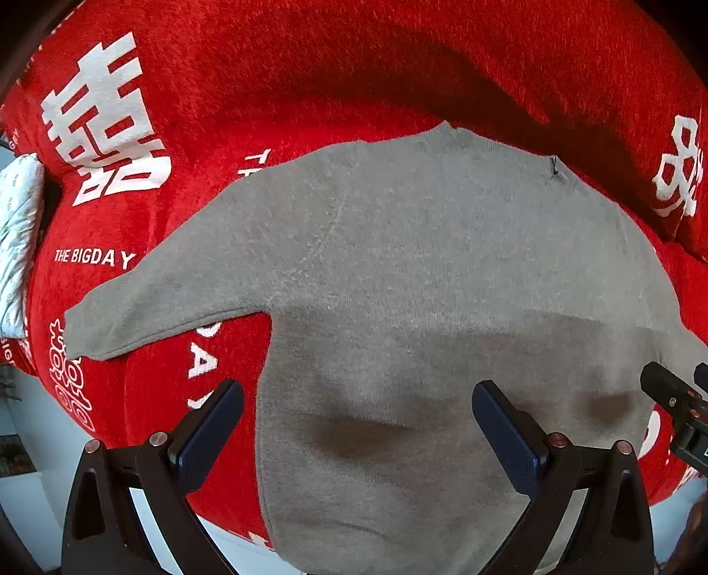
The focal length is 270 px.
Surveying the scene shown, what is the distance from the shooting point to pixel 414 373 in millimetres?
190

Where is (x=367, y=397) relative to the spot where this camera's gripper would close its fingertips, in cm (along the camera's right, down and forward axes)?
(0.9, 3.5, 5.8)

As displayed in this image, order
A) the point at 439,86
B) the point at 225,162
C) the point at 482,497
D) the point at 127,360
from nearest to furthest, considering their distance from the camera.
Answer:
the point at 482,497 < the point at 439,86 < the point at 127,360 < the point at 225,162

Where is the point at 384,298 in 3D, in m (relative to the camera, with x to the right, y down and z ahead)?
(0.022, -0.002, 0.206)

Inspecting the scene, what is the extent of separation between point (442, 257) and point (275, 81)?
0.249m

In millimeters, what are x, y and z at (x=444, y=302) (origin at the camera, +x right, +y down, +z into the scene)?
(68, 1, 202)

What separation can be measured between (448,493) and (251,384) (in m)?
0.181

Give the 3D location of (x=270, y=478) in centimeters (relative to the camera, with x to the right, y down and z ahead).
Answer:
(-6.9, 14.5, 18.0)

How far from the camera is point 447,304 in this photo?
0.201 m

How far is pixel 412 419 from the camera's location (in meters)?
0.181

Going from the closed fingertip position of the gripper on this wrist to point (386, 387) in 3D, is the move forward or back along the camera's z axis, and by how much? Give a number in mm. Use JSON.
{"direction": "forward", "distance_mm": 59}

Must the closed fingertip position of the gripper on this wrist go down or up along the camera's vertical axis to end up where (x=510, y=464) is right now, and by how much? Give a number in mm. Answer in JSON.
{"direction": "down", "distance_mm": 20}

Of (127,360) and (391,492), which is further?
(127,360)

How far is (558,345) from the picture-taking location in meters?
0.182

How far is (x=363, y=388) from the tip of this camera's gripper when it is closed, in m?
0.067

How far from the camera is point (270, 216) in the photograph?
0.234 metres

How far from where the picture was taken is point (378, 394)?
18.8 cm

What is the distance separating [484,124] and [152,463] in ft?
1.153

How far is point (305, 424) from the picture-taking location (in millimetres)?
188

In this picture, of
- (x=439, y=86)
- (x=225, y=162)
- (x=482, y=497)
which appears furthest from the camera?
(x=225, y=162)

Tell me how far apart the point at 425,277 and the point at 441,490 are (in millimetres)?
170

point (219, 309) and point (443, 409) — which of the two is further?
point (219, 309)

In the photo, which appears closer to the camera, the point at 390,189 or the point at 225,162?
the point at 390,189

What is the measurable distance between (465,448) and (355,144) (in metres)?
0.297

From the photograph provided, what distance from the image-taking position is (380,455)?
0.177 m

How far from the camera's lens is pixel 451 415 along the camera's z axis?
179mm

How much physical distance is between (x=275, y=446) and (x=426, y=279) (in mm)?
178
